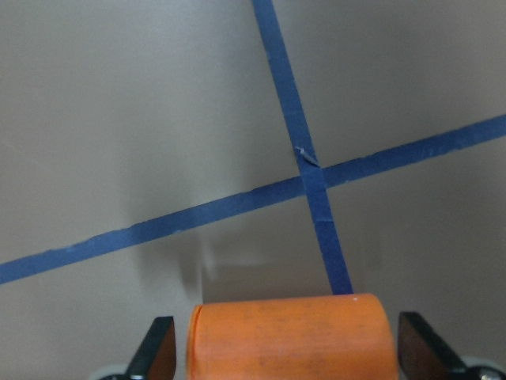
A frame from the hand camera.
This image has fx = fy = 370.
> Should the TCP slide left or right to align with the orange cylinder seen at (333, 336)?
Right.
